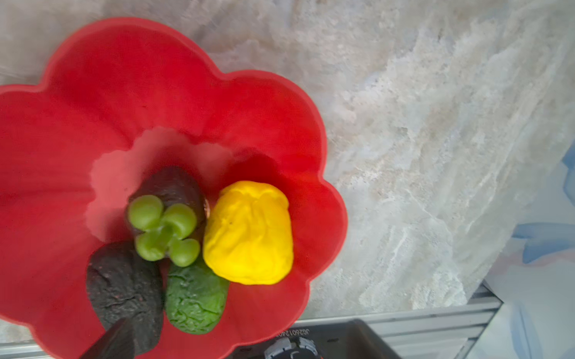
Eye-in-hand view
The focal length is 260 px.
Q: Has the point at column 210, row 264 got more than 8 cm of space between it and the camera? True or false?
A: True.
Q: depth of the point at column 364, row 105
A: It's 22.1 cm away.
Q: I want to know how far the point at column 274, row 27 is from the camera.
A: Somewhere near 17.5 cm.
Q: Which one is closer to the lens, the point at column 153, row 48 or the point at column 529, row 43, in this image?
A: The point at column 153, row 48 is in front.
